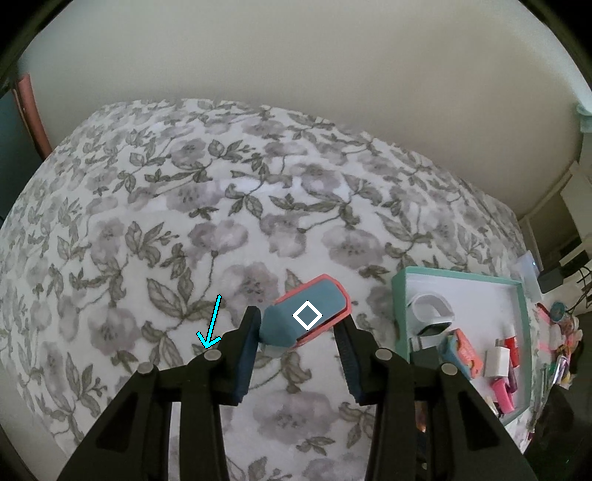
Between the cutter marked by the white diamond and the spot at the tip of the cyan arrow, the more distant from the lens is the spot at the tip of the cyan arrow.
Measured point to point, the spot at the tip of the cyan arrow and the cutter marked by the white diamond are 14.3 centimeters apart.
